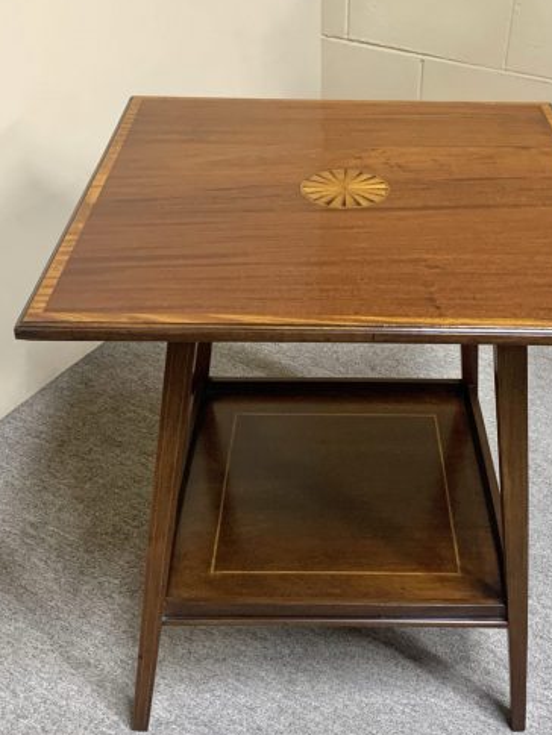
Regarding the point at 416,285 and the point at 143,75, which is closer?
the point at 416,285

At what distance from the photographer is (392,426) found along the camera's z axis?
1558 millimetres

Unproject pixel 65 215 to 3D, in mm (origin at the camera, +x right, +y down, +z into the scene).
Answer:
(-432, -315, 1909)

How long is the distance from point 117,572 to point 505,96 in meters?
1.55

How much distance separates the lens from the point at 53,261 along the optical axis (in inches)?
42.8

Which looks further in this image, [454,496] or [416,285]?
[454,496]

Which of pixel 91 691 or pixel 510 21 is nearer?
pixel 91 691

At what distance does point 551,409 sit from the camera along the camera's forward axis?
190 cm

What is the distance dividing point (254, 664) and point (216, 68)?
1379 millimetres

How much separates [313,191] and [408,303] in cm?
31

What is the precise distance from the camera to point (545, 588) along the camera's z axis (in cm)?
151

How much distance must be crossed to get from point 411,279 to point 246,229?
0.23 m

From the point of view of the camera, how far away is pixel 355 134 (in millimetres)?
1389

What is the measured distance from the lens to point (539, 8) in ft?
7.05

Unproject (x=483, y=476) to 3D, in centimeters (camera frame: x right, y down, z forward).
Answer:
(33, 17, 144)

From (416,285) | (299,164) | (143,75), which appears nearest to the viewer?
(416,285)

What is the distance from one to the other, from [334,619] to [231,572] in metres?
0.16

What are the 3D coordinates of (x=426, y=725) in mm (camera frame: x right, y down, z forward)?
(217, 511, 1322)

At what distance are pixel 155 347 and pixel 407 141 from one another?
36.7 inches

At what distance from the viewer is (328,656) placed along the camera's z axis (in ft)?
4.68

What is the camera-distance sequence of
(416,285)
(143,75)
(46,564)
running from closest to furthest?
1. (416,285)
2. (46,564)
3. (143,75)

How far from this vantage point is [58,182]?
1.85 meters

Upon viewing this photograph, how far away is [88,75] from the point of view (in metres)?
1.82
